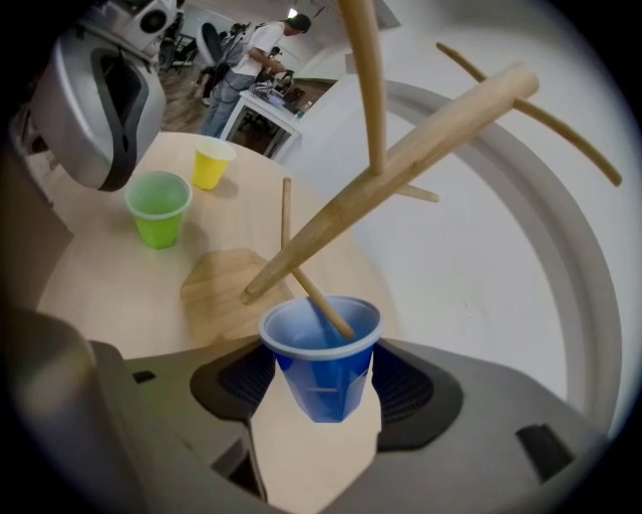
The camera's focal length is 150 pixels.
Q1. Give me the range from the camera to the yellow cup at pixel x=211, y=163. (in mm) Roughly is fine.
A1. 188

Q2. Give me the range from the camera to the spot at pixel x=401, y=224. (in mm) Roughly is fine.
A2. 639

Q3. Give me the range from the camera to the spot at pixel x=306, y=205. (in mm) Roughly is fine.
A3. 476

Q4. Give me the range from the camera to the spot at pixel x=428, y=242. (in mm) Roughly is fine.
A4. 543

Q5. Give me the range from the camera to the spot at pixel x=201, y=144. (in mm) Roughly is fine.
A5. 179

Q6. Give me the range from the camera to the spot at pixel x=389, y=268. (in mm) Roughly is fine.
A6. 649

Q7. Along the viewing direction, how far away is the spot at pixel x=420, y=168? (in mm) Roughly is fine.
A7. 60

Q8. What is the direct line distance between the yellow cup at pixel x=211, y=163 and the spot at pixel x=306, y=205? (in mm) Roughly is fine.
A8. 316

